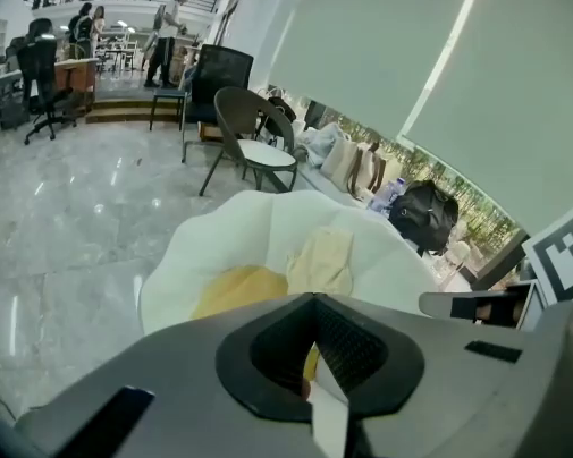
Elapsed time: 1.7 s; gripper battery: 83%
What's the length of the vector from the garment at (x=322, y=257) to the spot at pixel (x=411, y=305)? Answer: 28.1 centimeters
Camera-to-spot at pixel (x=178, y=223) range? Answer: 85.6 centimeters
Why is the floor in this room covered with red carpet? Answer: It is not; the floor is shiny grey tile.
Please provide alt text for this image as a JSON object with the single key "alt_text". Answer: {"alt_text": "Gripper-mounted camera view of a pale scalloped basket with soft yellow and cream items inside, with chairs and bags beyond it."}
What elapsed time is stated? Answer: 1.7 s
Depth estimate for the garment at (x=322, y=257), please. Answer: 49.4 centimeters
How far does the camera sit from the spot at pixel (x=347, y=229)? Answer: 52.9 centimeters
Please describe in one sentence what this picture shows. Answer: A wide-angle view past a dark gripper shows a pale, scalloped container holding yellow and cream fabric-like items, in a room with a shiny tiled floor, chairs, bags by a window and people in the background.
